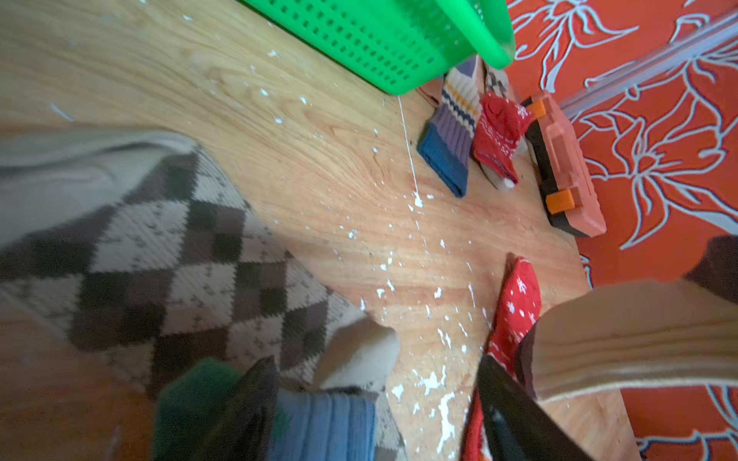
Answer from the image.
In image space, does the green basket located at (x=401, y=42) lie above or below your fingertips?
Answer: above
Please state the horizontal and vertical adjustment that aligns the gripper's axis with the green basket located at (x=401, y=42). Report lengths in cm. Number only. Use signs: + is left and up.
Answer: [-1.9, 11.2]
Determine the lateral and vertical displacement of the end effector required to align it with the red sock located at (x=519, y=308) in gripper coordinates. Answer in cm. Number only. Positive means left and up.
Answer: [-15.9, -11.6]
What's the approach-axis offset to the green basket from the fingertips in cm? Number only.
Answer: 14.9
